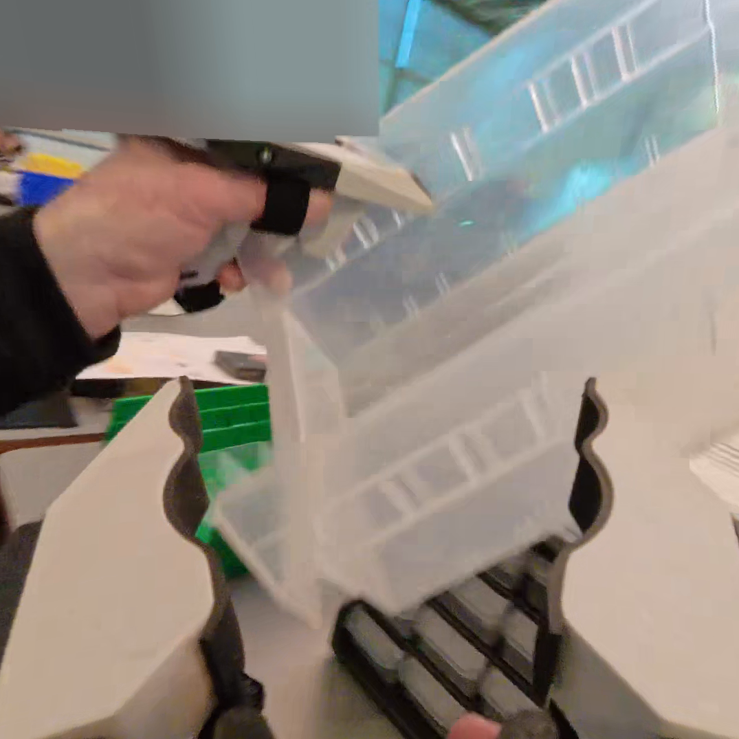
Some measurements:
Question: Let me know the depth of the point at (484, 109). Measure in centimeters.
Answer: Close to 30.8 cm.

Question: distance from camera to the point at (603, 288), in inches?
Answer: Roughly 6.0 in.

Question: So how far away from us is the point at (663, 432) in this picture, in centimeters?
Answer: Approximately 16.8 cm.

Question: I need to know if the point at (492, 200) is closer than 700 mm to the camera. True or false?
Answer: true

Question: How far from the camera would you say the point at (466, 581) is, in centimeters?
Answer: 33.2 cm, roughly.

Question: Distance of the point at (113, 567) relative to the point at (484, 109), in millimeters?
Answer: Best guess: 299 mm.

